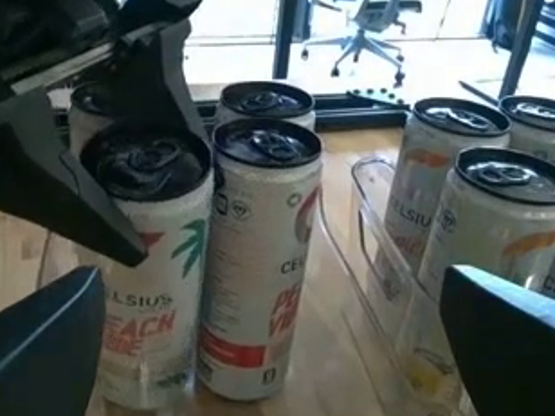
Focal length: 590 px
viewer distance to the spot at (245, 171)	265 mm
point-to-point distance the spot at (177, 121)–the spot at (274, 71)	2691 mm
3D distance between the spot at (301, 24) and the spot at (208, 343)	3328 mm
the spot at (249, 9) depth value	3263 mm
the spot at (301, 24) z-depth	3444 mm
